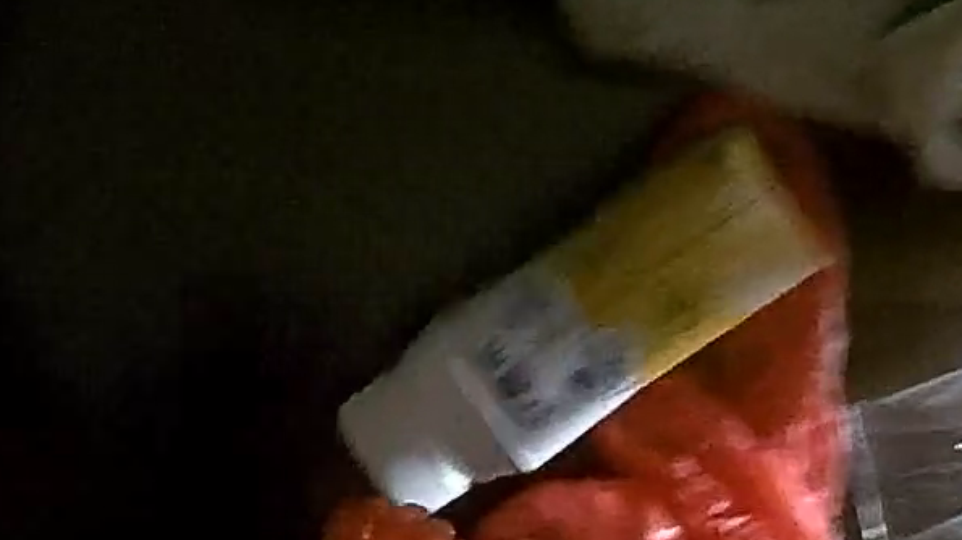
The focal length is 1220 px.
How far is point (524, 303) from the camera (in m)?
0.32
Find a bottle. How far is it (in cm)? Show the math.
Location: (523, 367)
Edge pixels: (369, 474), (784, 188)
Size in the image = sqrt((784 - 369)^2 + (474 - 188)^2) = 504 px
Actual size: about 13.6 cm
Depth = focal length * actual size / size in the image = 1220 * 13.6 / 504 = 32.9 cm
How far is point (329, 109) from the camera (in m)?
0.34
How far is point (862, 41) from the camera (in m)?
0.34
